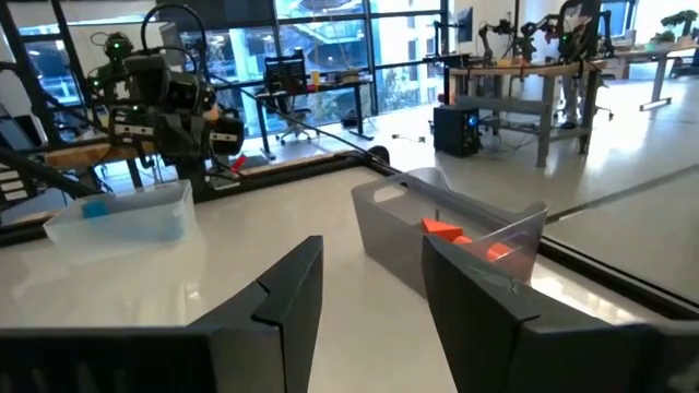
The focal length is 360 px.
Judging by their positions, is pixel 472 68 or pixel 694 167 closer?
pixel 694 167

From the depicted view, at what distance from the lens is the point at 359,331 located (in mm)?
319

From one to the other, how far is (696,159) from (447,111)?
198.0 cm

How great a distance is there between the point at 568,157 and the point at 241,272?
3344 millimetres

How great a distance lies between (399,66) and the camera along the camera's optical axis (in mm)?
4485

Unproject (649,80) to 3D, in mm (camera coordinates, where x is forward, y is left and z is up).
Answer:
(4302, -3706, 1393)

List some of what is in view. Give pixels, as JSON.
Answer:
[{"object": "clear bin", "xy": [120, 224]}]

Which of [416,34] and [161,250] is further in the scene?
[416,34]

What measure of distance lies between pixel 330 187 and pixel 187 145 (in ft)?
0.889

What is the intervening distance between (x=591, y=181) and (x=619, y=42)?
2653 millimetres

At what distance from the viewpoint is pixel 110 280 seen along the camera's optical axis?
0.429 metres

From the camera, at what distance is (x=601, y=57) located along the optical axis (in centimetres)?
303.2

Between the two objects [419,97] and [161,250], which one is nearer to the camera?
[161,250]

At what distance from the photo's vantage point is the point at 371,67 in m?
4.401

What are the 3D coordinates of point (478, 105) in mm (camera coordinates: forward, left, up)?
(3512, -1312, 880)

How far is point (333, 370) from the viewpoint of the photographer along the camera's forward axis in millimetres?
281

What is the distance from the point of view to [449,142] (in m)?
3.617

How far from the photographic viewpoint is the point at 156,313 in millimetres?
363
